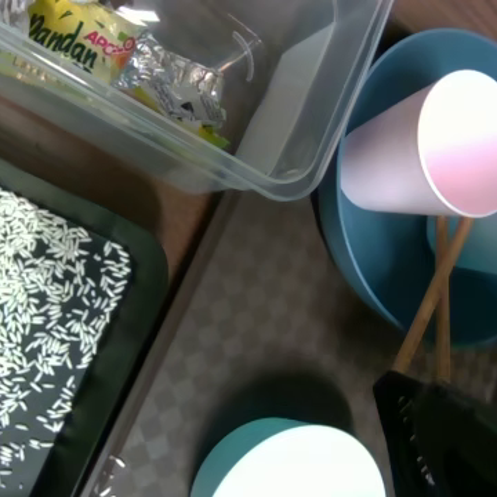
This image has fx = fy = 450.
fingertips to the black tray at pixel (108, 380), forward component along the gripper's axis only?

Close to 0.120 meters.

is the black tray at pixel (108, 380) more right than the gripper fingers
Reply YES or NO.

NO

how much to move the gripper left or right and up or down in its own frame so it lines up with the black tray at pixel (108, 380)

Shift 0.051 meters left and 0.102 meters down.

